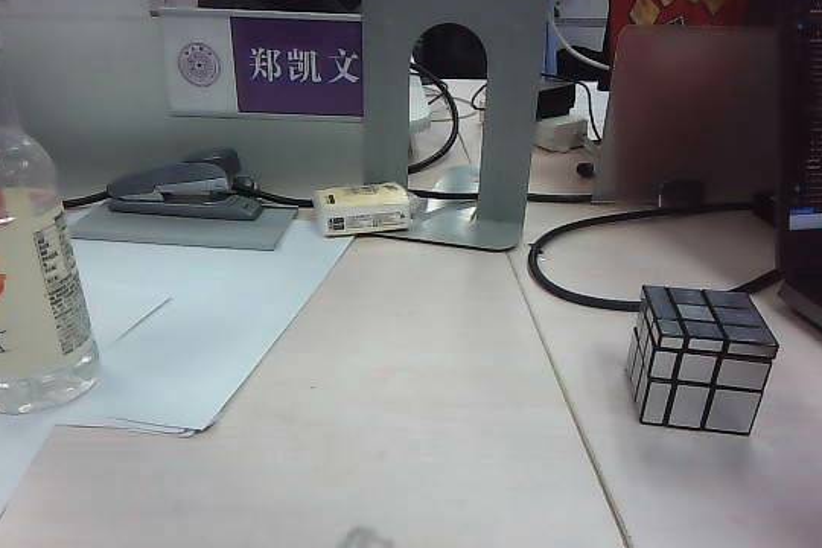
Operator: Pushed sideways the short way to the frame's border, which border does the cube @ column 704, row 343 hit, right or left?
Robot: right
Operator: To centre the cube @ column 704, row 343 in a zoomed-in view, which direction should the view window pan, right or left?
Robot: right
